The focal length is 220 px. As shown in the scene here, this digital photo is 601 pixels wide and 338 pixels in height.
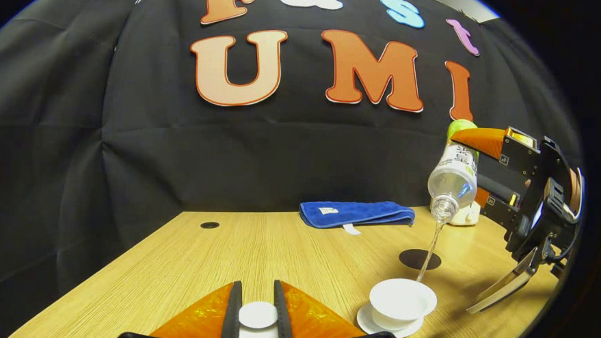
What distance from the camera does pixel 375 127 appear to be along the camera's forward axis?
34.3 centimetres

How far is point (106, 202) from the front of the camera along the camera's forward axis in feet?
0.891

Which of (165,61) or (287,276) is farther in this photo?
(165,61)

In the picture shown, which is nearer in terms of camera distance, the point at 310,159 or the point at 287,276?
the point at 287,276

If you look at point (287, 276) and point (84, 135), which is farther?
point (84, 135)

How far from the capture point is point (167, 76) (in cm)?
27.2

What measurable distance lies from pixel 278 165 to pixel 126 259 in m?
0.257

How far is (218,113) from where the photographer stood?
30.1 cm

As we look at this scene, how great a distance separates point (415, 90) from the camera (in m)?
0.331

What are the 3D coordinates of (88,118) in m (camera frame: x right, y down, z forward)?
(-0.337, -0.115, 0.224)

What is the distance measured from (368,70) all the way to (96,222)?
0.549 m

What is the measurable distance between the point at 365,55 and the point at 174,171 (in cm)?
38.5

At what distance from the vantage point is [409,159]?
362 mm

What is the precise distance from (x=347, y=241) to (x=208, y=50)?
0.371m

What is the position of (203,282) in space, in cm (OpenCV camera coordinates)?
(-7.6, 10.5, 14.2)

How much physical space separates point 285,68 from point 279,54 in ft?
0.095

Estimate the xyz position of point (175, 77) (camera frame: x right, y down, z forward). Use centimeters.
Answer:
(-18.4, -17.2, 27.6)

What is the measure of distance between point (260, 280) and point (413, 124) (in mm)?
362

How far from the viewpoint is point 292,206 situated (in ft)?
1.187

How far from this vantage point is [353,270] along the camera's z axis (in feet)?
0.600

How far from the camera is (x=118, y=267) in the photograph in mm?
131
